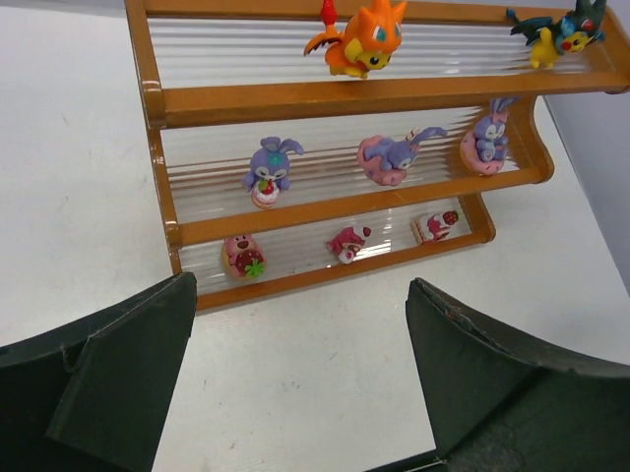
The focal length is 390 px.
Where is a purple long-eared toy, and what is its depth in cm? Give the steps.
Position in the image: (270, 164)
Opposite edges: (252, 158), (289, 172)
Size in pixels = √((289 − 252)² + (172 − 158)²) = 40 px
Real size ≈ 3.5 cm
Distance from the camera = focal length × real size / size in pixels = 390 × 3.5 / 40 = 34.1 cm
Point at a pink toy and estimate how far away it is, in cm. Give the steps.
Position in the image: (346, 245)
Opposite edges: (341, 231), (359, 249)
Size in pixels = √((359 − 341)² + (249 − 231)²) = 25 px
Real size ≈ 3.4 cm
Distance from the camera = focal length × real size / size in pixels = 390 × 3.4 / 25 = 53.0 cm
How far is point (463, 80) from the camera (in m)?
0.328
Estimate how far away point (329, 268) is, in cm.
53.4
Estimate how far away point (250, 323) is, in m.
0.495
